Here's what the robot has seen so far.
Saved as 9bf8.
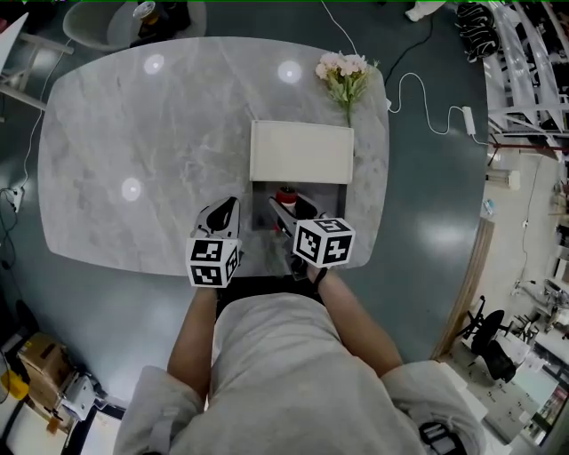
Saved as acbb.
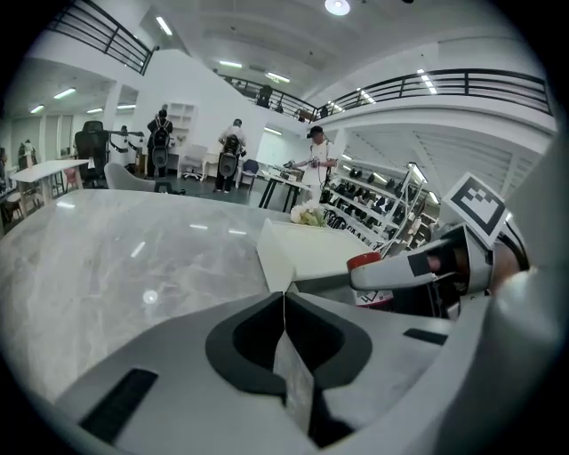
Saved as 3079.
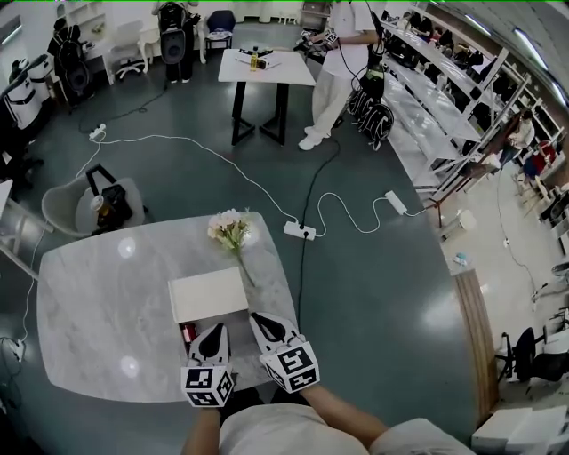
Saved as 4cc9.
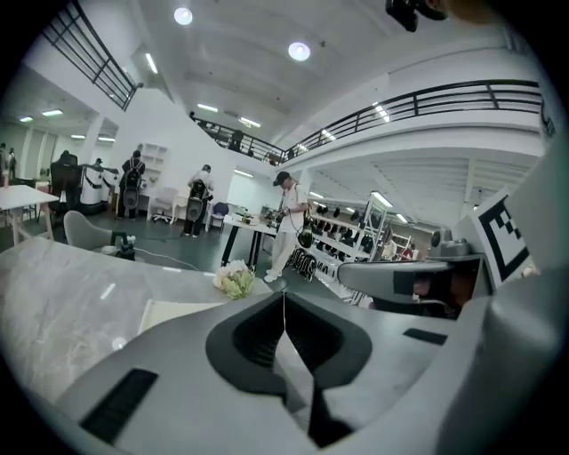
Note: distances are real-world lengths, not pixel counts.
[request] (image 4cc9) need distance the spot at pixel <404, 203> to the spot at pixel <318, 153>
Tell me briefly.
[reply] 3.38 metres
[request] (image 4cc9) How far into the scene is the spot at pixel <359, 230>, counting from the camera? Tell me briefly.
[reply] Looks like 1.83 metres.
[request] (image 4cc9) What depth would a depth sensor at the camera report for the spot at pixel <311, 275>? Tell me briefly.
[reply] Roughly 2.39 metres.
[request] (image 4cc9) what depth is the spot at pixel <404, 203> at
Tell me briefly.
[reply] Somewhere near 3.49 metres.
